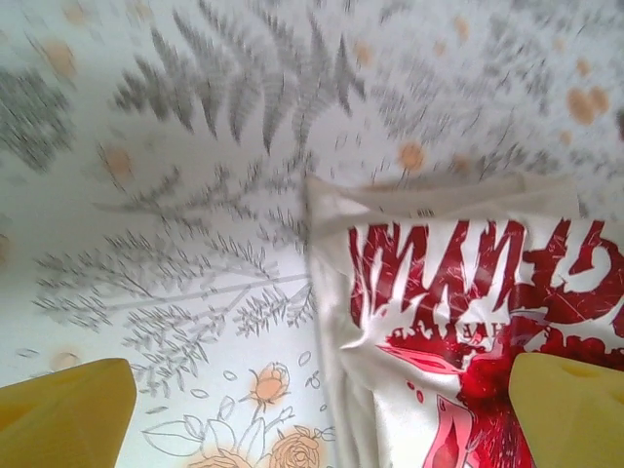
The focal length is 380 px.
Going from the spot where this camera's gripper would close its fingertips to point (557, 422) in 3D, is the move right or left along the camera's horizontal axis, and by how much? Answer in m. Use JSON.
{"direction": "right", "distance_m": 0.048}

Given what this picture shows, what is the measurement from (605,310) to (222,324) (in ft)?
0.59

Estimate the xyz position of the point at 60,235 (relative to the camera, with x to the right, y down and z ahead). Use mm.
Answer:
(-113, 0, 167)

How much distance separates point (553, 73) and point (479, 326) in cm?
31.2

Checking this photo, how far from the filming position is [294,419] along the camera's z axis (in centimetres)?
19.1

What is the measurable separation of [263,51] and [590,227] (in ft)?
0.67

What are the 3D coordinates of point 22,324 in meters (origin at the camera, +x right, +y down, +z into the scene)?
(-0.120, 0.037, 0.154)

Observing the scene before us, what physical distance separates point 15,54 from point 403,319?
0.22m

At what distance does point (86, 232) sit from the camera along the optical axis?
0.17 metres

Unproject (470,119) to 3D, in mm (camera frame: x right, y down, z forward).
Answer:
(123, -91, 300)

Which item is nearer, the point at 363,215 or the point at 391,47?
the point at 363,215

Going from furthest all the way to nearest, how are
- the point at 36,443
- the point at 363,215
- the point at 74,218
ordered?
the point at 363,215 → the point at 74,218 → the point at 36,443

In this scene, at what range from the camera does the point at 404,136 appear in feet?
0.87

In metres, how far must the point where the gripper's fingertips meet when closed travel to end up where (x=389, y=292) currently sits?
0.10

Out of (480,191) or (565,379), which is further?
(480,191)

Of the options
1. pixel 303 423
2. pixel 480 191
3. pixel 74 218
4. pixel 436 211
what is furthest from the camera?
pixel 480 191

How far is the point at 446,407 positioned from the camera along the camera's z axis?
0.18 metres

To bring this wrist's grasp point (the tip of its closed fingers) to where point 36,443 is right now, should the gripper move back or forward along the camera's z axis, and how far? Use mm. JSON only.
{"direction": "back", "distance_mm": 30}

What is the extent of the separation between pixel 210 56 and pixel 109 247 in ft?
0.40

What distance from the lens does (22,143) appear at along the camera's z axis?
16.8 centimetres

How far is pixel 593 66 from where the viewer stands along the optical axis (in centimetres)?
40.3

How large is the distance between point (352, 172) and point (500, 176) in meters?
0.14

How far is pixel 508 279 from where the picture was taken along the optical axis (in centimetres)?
18.2

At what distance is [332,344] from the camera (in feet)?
0.68

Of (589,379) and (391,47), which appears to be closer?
(589,379)

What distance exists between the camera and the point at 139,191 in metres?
0.18

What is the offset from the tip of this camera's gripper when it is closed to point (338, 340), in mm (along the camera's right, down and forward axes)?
(11, 22, 107)
